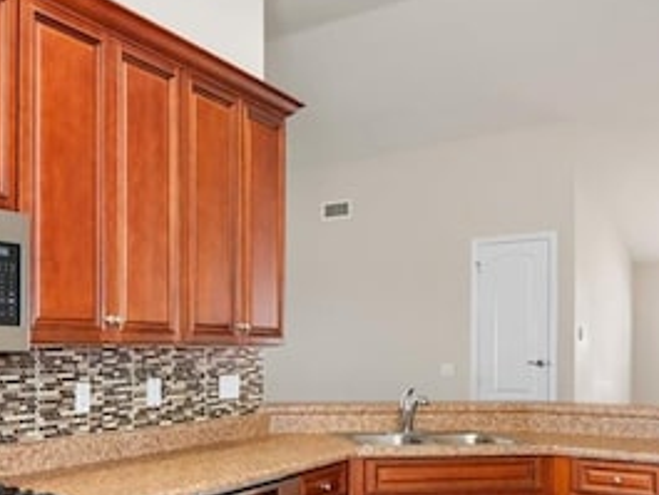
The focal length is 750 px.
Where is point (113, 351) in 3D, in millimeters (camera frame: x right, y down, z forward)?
(-846, 406, 2803)

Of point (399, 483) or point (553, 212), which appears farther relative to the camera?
point (553, 212)

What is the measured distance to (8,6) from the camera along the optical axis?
2149 mm

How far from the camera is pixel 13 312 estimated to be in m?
2.01

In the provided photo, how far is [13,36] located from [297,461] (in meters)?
1.79

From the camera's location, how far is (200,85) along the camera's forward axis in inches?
118

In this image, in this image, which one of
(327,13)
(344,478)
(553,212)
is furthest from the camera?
(553,212)

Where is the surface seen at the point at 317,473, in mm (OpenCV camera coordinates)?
(-56, 906, 2956)

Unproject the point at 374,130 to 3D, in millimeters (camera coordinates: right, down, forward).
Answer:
(323, -961, 6701)

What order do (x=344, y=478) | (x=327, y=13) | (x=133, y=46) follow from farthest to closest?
(x=327, y=13) > (x=344, y=478) > (x=133, y=46)

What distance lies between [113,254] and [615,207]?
6908 millimetres

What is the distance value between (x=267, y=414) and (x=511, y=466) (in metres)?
1.14

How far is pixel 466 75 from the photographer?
587cm

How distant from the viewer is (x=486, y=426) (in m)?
4.04

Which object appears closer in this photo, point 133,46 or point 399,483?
point 133,46

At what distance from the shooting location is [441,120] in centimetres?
652

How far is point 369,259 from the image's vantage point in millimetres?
7222

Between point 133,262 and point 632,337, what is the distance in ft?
29.1

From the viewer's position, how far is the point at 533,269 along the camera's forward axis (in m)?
6.67

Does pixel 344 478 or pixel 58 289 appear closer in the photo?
pixel 58 289

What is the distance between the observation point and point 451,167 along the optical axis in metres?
6.96

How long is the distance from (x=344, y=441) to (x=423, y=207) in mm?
3777

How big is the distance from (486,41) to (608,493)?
3.13 metres
